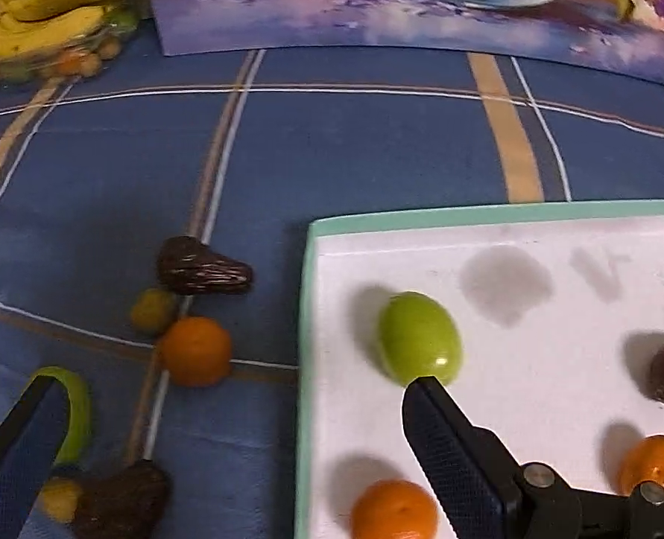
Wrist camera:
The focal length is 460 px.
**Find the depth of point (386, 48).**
36.9cm

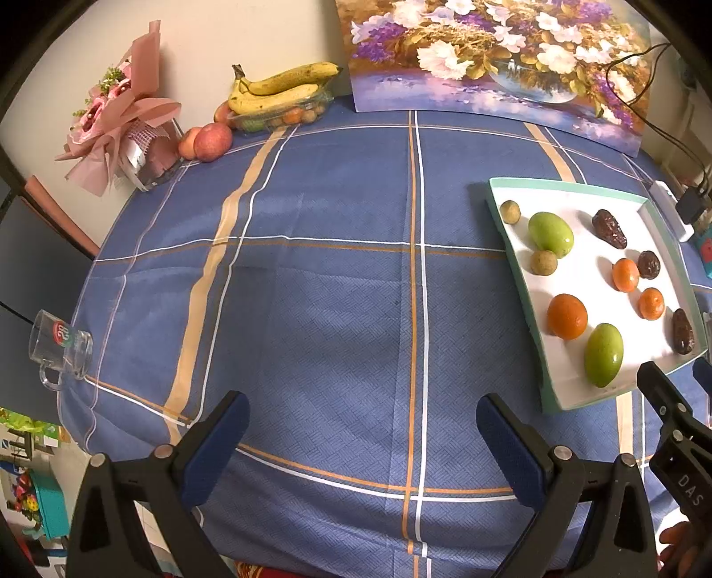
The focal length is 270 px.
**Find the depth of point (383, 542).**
14.7cm

